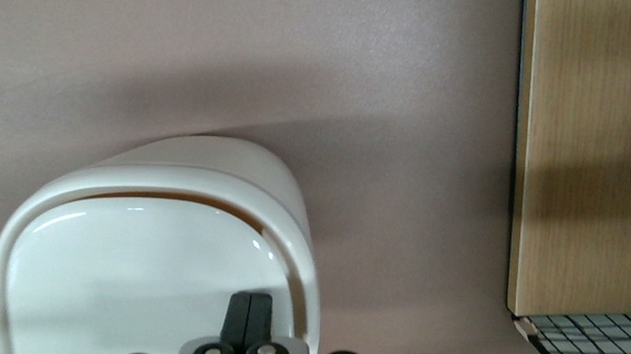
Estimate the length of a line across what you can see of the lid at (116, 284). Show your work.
Real size ≈ 10.7 cm
Edge pixels: (6, 312), (270, 246)
Apparent size = √((270 - 6)² + (312 - 246)²) = 272 px
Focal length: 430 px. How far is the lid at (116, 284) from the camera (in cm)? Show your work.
Depth = focal length · real size / apparent size = 430 · 10.7 / 272 = 16.9 cm
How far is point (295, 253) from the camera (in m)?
0.161
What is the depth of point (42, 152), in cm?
29.6
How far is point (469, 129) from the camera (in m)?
0.280
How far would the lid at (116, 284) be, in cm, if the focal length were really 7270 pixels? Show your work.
Depth = focal length · real size / apparent size = 7270 · 10.7 / 272 = 286.0 cm
